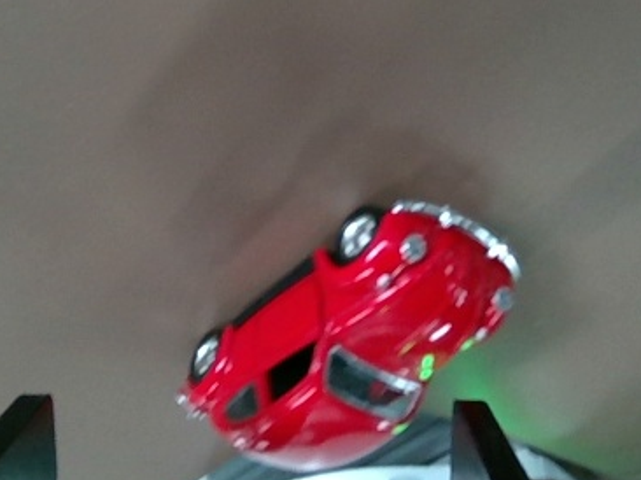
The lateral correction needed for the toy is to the right.
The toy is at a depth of 16.7 cm.
